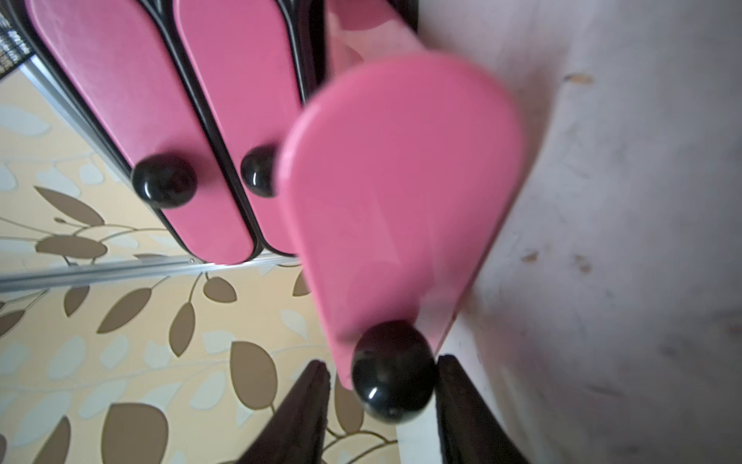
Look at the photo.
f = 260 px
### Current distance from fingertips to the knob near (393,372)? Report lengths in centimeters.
approximately 2.0 cm

